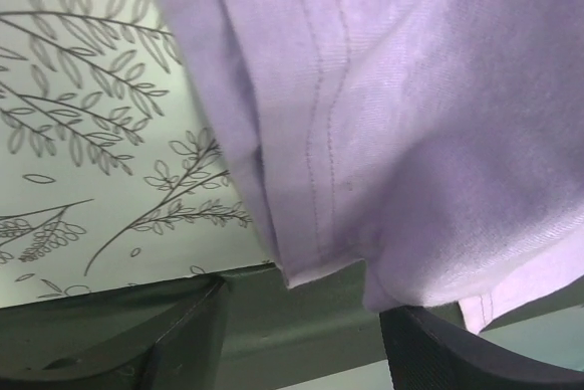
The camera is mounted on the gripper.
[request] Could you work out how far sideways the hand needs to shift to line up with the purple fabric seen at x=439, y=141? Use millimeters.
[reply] Right 37 mm.
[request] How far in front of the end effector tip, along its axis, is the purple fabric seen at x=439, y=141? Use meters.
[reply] 0.005 m.
